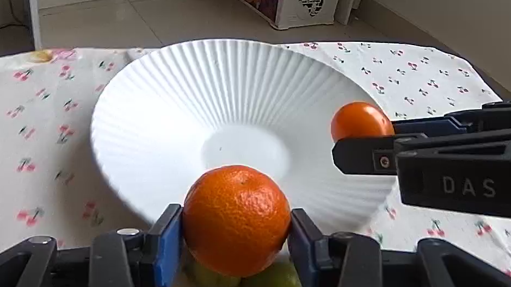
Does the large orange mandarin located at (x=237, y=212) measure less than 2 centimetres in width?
no

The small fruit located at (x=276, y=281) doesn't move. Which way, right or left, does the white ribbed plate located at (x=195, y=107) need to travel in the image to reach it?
right

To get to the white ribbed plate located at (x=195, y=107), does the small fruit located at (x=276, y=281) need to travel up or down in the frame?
up

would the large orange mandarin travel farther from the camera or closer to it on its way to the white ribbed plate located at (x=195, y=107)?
farther

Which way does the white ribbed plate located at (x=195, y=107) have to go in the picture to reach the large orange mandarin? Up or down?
down

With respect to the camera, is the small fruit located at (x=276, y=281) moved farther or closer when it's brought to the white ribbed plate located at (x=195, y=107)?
farther

